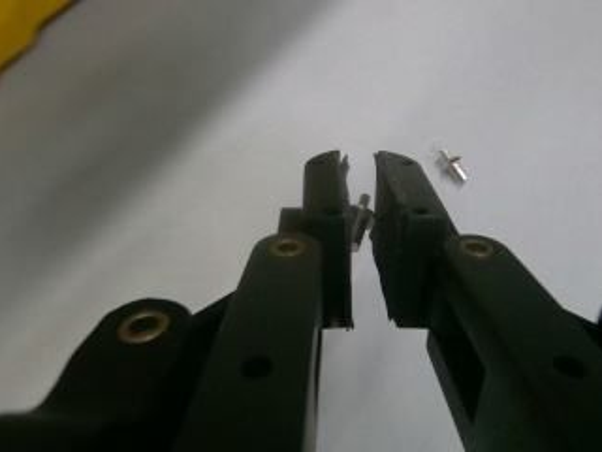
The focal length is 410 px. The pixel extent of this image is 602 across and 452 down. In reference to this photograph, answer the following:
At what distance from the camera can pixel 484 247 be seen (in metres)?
0.078

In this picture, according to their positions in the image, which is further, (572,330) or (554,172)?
(554,172)

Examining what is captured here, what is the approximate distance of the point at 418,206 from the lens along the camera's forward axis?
8.7cm

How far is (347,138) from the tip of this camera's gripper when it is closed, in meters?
0.081

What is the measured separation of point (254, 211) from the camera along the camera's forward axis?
0.170m

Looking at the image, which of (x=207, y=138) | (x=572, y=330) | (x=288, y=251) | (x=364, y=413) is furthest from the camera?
(x=207, y=138)

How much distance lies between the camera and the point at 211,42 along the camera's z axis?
18.9cm

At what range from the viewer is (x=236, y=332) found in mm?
61

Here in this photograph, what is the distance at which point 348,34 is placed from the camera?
7.64 inches

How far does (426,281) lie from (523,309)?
0.090 ft

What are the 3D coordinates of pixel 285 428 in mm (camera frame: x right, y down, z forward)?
(-2, 23, 46)

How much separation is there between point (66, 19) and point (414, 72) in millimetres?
158

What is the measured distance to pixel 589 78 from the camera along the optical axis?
0.197 meters

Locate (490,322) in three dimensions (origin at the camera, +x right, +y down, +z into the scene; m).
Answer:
(0.029, 0.015, 0.060)

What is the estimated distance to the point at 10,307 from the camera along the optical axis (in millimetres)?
156

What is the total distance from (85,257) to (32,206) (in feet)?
0.096

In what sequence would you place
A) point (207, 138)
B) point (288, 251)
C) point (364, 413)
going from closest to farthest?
1. point (288, 251)
2. point (364, 413)
3. point (207, 138)

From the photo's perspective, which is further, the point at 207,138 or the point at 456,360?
the point at 207,138

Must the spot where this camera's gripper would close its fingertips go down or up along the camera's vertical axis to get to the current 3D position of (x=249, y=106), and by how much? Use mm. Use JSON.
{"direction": "up", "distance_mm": 48}

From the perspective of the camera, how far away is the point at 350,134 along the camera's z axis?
180 mm

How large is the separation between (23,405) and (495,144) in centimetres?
21.3

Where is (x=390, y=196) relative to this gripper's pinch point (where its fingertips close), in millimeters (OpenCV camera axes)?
(7, -2, -12)

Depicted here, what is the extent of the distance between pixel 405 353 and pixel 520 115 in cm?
12.5

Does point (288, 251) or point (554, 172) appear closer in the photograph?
point (288, 251)

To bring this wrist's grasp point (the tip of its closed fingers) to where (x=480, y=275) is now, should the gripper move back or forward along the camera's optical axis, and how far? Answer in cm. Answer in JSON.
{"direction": "back", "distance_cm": 3.7}

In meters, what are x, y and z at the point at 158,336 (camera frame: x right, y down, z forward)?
(-0.021, 0.017, 0.064)
